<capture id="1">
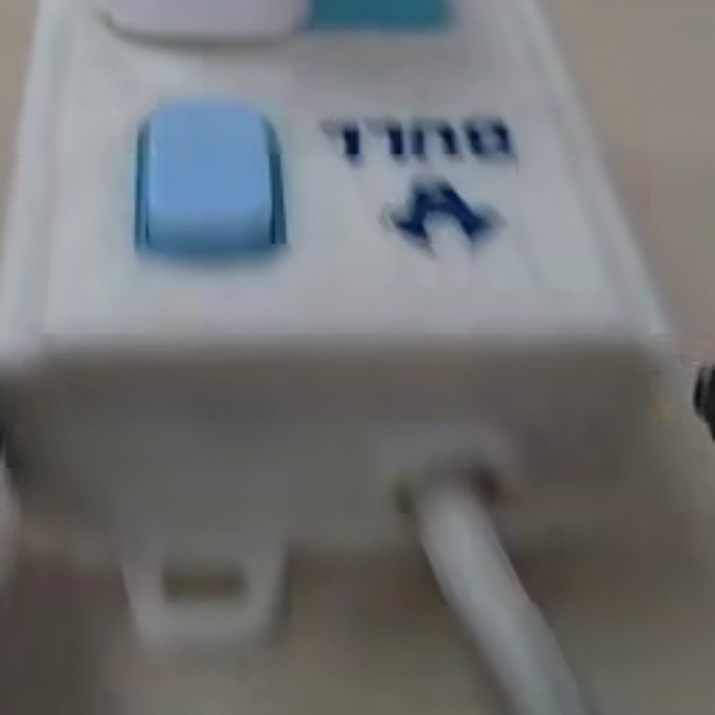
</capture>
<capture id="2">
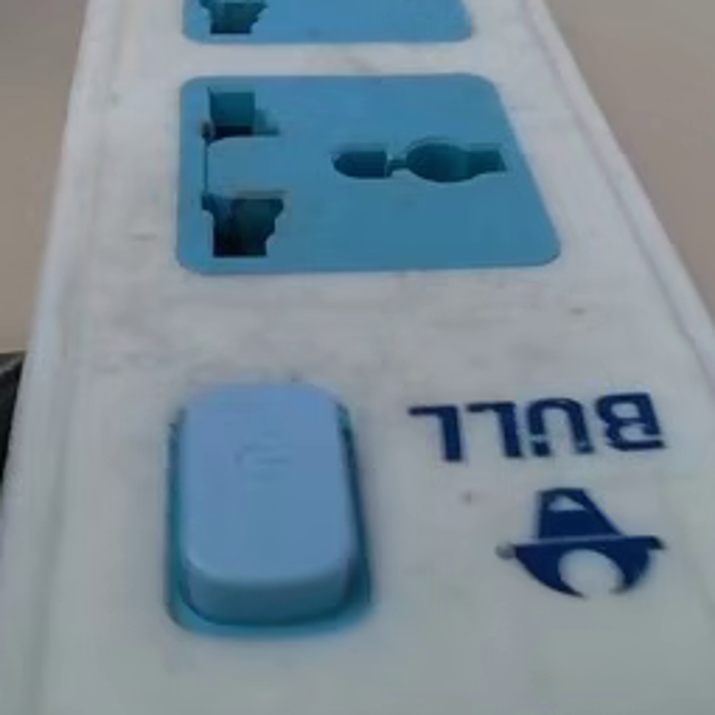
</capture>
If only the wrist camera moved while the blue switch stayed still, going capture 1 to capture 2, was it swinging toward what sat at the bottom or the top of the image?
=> The top
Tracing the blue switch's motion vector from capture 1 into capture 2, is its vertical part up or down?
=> Down
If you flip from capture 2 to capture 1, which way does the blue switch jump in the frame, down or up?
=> Up
